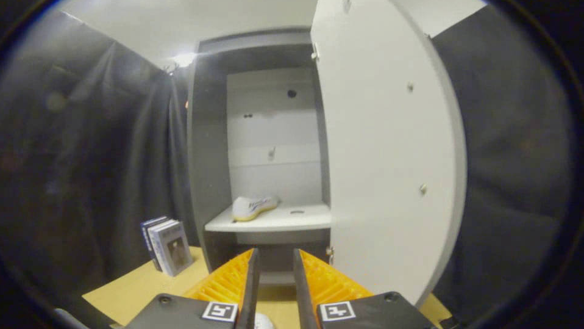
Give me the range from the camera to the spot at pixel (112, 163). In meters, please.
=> around 0.651 meters
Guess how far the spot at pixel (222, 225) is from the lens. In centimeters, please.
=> around 47.3 centimeters
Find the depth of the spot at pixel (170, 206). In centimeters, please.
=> around 104.1 centimeters
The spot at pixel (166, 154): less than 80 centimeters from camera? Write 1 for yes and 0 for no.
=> 0
